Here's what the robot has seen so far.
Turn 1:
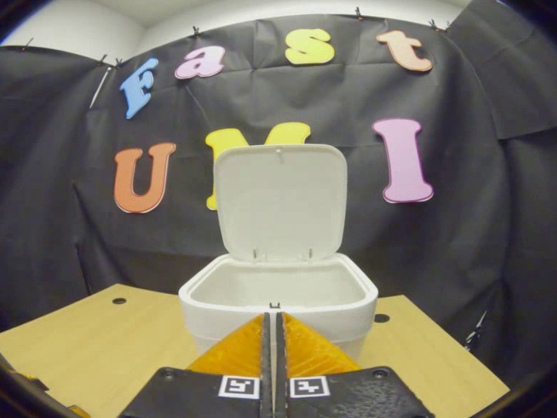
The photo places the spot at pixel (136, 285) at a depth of 76.1 centimeters.
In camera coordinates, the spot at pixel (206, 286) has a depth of 25.9 centimeters.
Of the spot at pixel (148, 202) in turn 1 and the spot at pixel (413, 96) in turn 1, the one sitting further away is the spot at pixel (148, 202) in turn 1.
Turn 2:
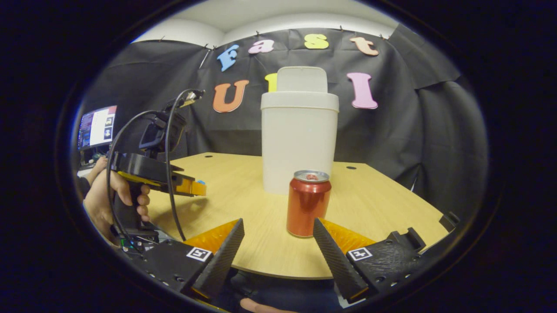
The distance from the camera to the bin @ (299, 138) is 32.2 centimeters.
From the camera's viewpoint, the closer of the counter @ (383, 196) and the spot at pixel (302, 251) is the spot at pixel (302, 251).
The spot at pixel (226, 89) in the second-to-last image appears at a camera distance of 73.5 centimeters.
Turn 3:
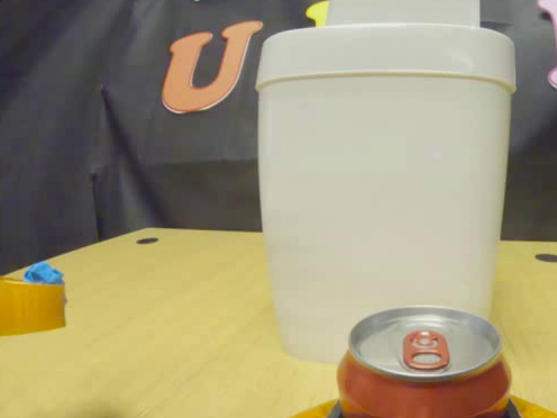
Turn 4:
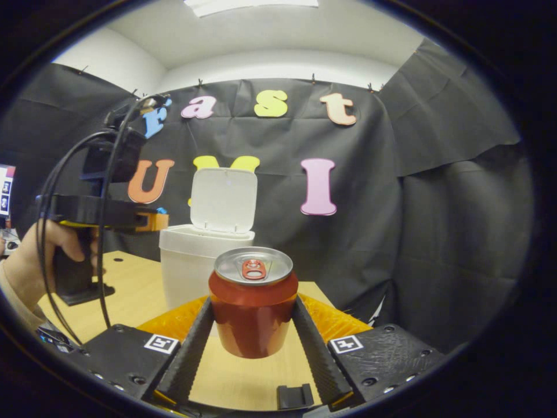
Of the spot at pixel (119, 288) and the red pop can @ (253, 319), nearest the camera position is the red pop can @ (253, 319).
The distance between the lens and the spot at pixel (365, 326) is 7.6 centimeters.
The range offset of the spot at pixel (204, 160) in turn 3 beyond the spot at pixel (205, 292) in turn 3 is 43.6 centimeters.
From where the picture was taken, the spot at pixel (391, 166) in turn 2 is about 65.2 centimeters away.
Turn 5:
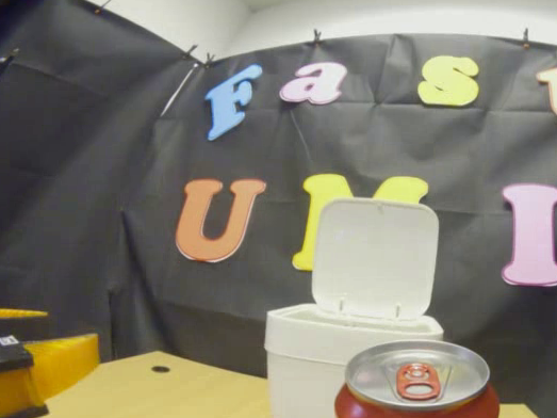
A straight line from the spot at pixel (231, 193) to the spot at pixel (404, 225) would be 69.4 centimeters long.
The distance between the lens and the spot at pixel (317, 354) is 32.5 centimeters.
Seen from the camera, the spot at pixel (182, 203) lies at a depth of 115.7 centimeters.
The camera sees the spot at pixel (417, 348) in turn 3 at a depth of 10.6 centimeters.
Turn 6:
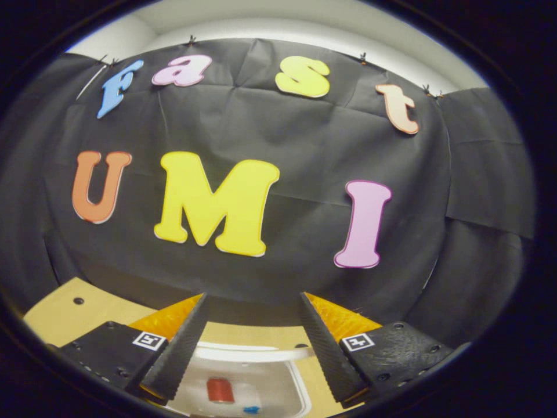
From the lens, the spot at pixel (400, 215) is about 53.1 centimeters away.
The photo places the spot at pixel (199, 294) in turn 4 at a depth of 32.2 centimeters.
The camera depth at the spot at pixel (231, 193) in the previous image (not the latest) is 109.3 centimeters.
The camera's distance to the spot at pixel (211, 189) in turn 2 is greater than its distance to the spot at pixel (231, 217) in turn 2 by 12.2 centimeters.
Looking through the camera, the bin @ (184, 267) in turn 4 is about 32.0 centimeters away.
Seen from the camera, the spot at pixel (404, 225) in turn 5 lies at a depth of 49.8 centimeters.
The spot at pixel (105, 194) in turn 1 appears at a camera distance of 76.1 centimeters.
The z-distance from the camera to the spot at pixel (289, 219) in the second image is 20.2 centimeters.
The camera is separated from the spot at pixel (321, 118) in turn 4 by 87.6 centimeters.
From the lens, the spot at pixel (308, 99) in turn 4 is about 90.3 centimeters away.
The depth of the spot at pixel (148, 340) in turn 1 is 42.7 centimeters.
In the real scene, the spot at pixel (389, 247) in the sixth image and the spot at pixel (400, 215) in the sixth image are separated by 12.9 centimeters, point to point.
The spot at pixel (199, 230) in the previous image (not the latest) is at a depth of 108.4 centimeters.
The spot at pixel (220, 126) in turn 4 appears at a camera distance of 90.4 centimeters.
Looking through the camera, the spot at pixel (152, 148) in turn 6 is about 44.4 centimeters away.
